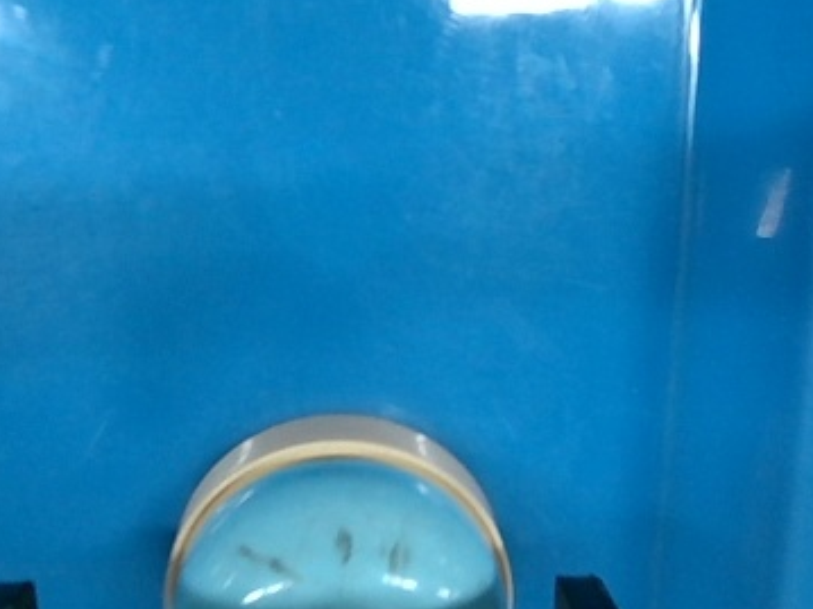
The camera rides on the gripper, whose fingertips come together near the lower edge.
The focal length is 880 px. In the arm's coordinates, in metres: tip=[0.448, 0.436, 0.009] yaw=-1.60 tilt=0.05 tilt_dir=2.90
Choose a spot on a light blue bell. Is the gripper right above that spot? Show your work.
Light blue bell: at (336, 603)
Where the gripper would land: (296, 594)
Error right in the picture ~ 0.009 m
Error up in the picture ~ 0.012 m
Picture right, in the arm's axes = (cos(yaw), sin(yaw)) = (cos(-1.60), sin(-1.60)) = (-0.029, -1.000)
Picture up, in the arm's axes = (-sin(yaw), cos(yaw)) = (1.000, -0.029)
Move = error right * picture right + error up * picture up = 0.009 * (-0.029, -1.000) + 0.012 * (1.000, -0.029) = (0.012, -0.009) m
Goal = tip + move = (0.448, 0.436) + (0.012, -0.009) = (0.460, 0.427) m
Distance to move = sqrt(0.012**2 + (-0.009)**2) = 0.015 m
Lined up (within 0.02 m)? 0.015 < 0.02, so yes
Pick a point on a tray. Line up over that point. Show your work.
Tray: at (78, 182)
Where the gripper would land: (296, 594)
Error right in the picture ~ -0.038 m
Error up in the picture ~ 0.077 m
Picture right, in the arm's axes = (cos(yaw), sin(yaw)) = (cos(-1.60), sin(-1.60)) = (-0.029, -1.000)
Picture up, in the arm's axes = (-sin(yaw), cos(yaw)) = (1.000, -0.029)
Move = error right * picture right + error up * picture up = -0.038 * (-0.029, -1.000) + 0.077 * (1.000, -0.029) = (0.078, 0.036) m
Goal = tip + move = (0.448, 0.436) + (0.078, 0.036) = (0.526, 0.472) m
Distance to move = sqrt(0.078**2 + 0.036**2) = 0.086 m
Lined up already (within 0.02 m)? 0.086 >= 0.02, so no
